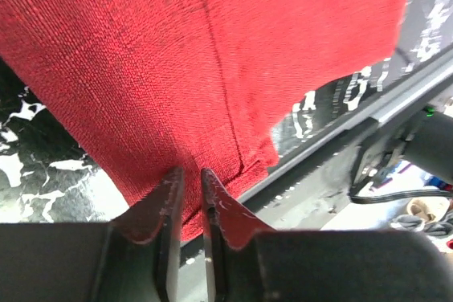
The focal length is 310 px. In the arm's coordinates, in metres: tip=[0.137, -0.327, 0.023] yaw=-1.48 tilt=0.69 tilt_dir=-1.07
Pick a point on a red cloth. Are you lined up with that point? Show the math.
Red cloth: at (169, 49)
Going straight down, the gripper lands at: (191, 174)
Gap right in the picture ≈ -0.007 m
Gap up in the picture ≈ 0.061 m
Picture right, in the arm's axes = (cos(yaw), sin(yaw)) = (cos(-1.48), sin(-1.48)) = (0.091, -0.996)
Picture up, in the arm's axes = (-sin(yaw), cos(yaw)) = (0.996, 0.091)
Move = gap right * picture right + gap up * picture up = -0.007 * (0.091, -0.996) + 0.061 * (0.996, 0.091) = (0.060, 0.013) m
Goal = tip + move = (0.137, -0.327) + (0.060, 0.013) = (0.197, -0.314) m
Distance to move = sqrt(0.060^2 + 0.013^2) = 0.061 m
Lined up (within 0.02 m)? 0.061 >= 0.02, so no
